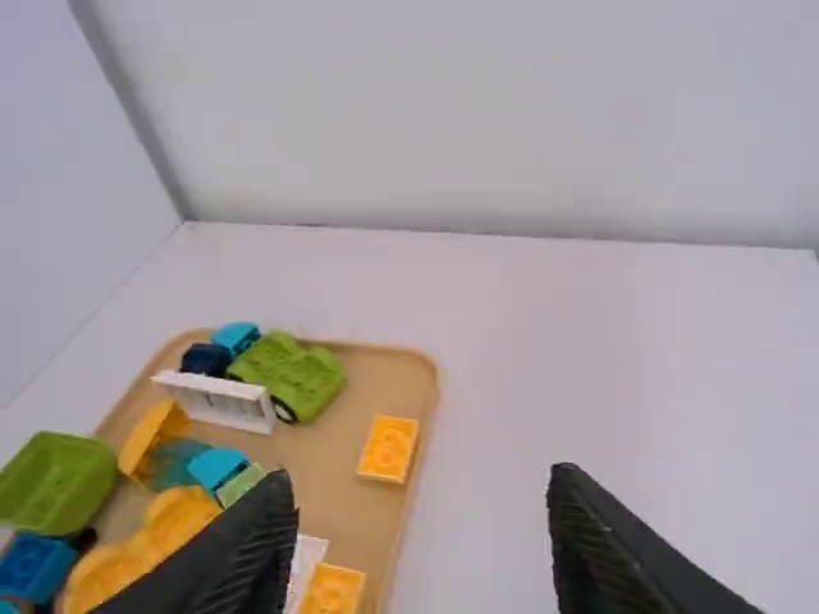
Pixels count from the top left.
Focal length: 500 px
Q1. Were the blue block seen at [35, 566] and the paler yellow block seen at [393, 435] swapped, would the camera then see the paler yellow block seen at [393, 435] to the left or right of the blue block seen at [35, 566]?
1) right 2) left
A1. 2) left

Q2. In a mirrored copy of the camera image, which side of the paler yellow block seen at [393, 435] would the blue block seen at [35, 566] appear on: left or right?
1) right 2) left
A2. 1) right

